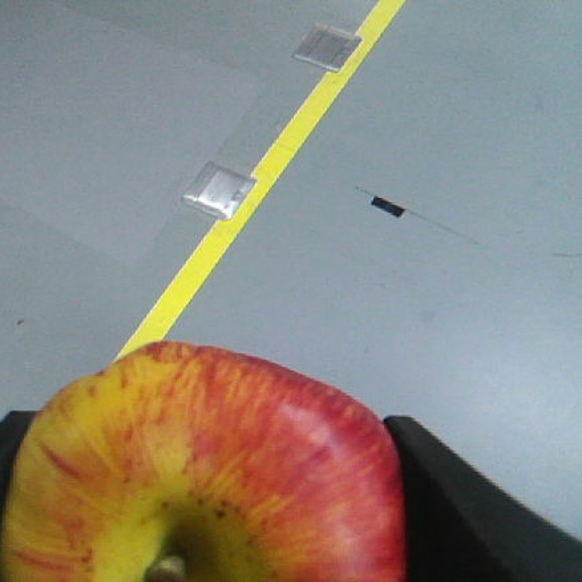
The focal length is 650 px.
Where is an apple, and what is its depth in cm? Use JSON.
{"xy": [202, 490], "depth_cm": 9.5}
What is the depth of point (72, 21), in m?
1.695
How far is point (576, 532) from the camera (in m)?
1.004
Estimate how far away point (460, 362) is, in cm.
114.7
